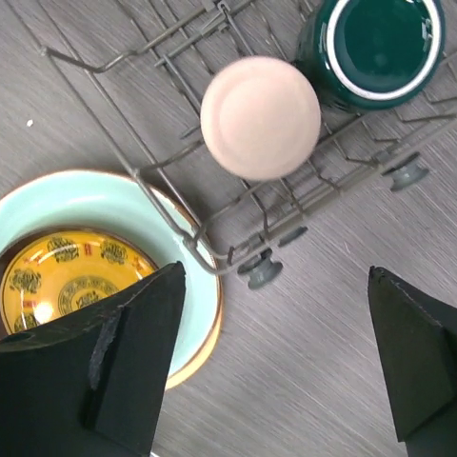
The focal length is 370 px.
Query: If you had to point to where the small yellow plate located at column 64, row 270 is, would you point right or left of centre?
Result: left
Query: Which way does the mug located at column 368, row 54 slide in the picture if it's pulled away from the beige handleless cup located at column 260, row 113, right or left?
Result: right
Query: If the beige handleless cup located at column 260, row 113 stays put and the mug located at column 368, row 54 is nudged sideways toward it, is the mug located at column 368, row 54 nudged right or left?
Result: left
